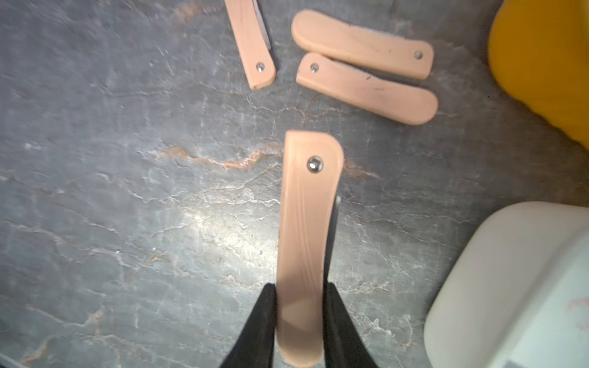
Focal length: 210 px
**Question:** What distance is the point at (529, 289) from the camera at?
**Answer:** around 10.4 cm

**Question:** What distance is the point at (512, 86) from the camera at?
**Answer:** around 13.4 cm

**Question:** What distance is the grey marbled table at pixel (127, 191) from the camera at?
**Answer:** around 17.1 cm

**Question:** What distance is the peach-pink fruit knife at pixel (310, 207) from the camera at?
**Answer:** around 7.8 cm

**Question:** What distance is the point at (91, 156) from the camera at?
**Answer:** around 17.0 cm

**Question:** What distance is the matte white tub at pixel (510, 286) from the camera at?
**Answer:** around 11.7 cm

